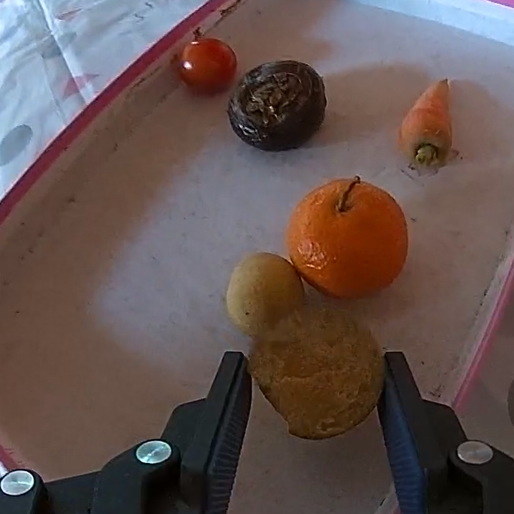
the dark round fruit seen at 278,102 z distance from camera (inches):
7.3
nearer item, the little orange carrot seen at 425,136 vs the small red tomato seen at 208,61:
little orange carrot
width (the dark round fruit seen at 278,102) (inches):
1.6
